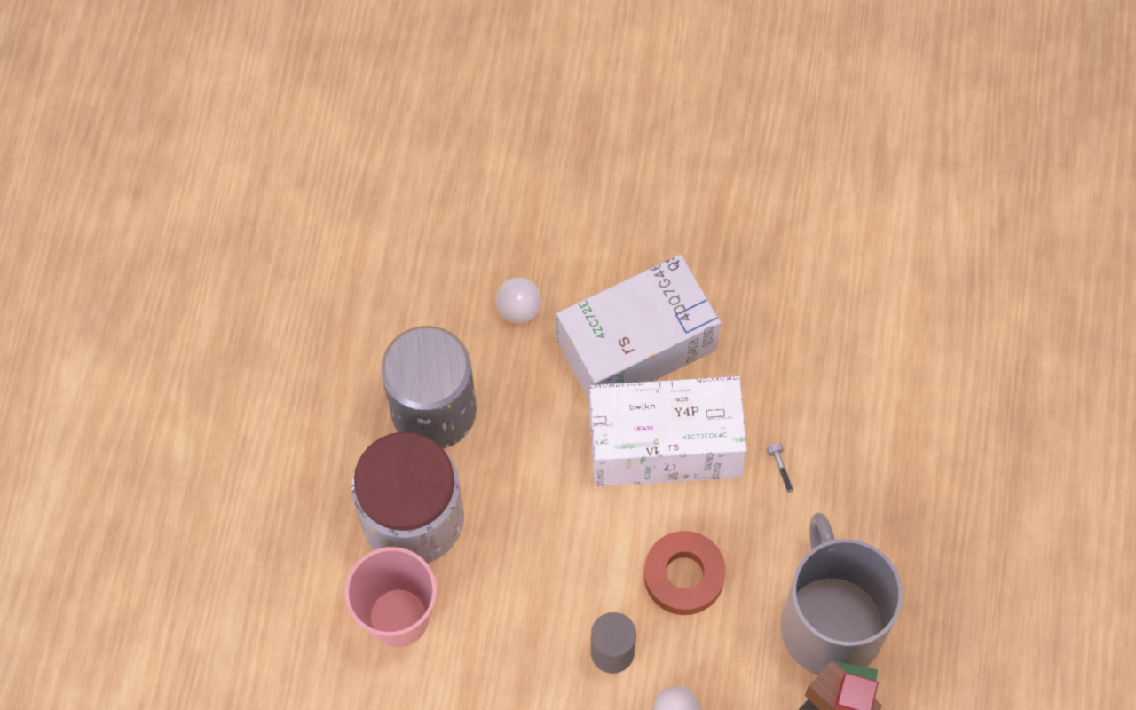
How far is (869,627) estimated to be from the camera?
1.849 metres

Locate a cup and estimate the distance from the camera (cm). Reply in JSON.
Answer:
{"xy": [391, 595], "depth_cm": 186.1}

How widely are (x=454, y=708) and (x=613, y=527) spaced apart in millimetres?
204

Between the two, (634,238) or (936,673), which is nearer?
(936,673)

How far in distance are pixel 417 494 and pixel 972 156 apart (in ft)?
2.004

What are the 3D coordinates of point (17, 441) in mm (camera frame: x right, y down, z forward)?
(-475, 75, 1917)

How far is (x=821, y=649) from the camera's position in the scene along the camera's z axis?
69.46 inches

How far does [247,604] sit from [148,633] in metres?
0.085

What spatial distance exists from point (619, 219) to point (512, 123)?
0.448 feet

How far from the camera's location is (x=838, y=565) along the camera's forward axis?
5.998 ft

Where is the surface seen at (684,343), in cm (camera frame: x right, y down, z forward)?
(9.9, -1.0, 188.4)

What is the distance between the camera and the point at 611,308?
6.193 ft

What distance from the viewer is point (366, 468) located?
1791mm

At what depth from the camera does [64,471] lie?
75.08 inches

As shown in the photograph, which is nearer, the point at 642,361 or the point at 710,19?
the point at 642,361

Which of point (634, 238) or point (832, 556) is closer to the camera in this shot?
point (832, 556)

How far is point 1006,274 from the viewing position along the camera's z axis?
6.458 feet

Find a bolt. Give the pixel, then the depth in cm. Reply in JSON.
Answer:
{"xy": [776, 453], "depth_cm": 189.9}

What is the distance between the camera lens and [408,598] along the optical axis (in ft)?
6.103
